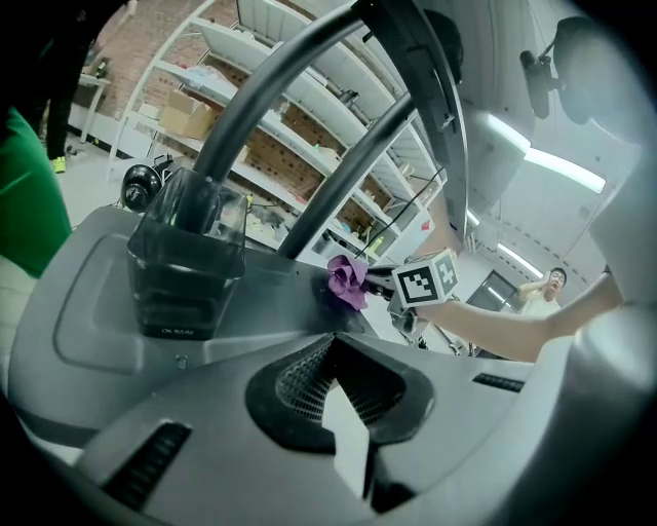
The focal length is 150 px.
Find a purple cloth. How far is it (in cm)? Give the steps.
Location: (350, 271)
Edges: (347, 256), (347, 302)
Apparent span = 302 - 256 = 46 px
Real span ≈ 10.1 cm
Depth = focal length × real span / apparent span = 150 × 10.1 / 46 = 32.9 cm
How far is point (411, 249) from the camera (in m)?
2.139
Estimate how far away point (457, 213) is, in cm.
39.8
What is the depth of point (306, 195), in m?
1.828
